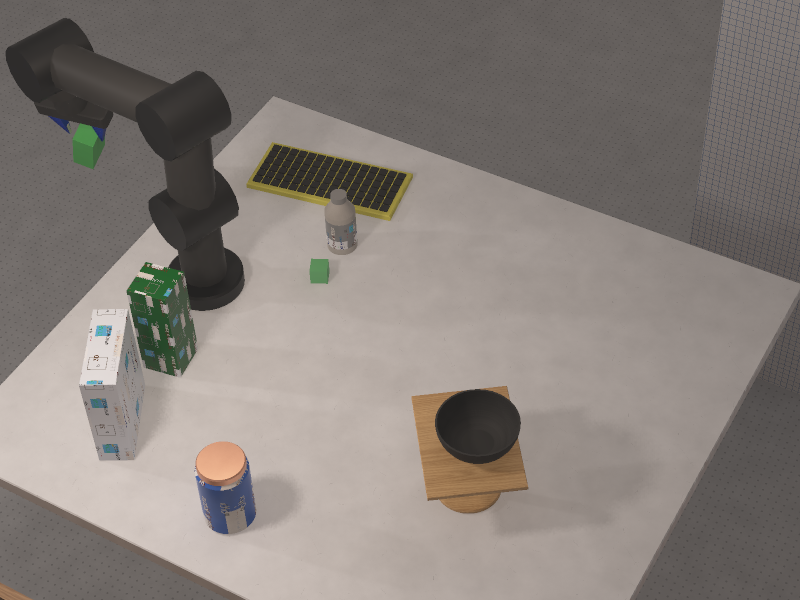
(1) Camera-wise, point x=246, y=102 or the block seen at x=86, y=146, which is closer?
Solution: The block seen at x=86, y=146
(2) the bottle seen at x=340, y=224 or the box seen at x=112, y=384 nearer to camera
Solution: The box
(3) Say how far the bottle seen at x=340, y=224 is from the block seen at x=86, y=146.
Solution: Roughly 0.51 m
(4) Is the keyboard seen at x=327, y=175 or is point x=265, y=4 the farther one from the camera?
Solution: Point x=265, y=4
